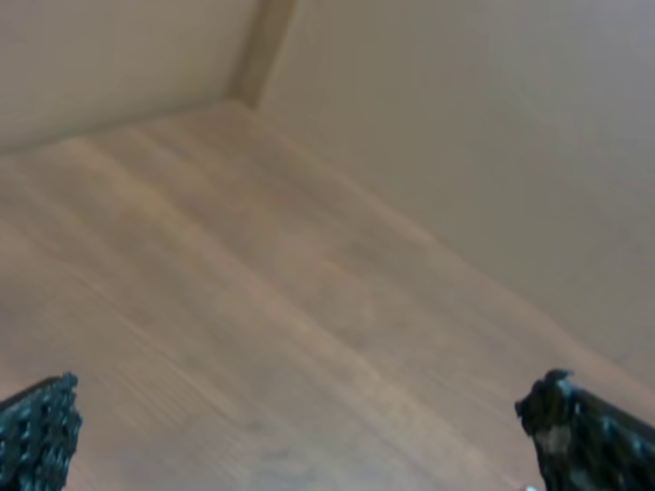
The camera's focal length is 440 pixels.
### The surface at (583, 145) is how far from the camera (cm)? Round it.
70 cm

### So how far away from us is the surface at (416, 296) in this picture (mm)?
680 mm

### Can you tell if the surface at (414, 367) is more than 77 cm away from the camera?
no

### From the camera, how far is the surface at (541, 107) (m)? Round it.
0.70 m

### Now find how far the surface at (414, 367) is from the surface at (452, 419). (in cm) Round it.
7 cm

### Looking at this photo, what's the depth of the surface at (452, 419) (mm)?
534 mm

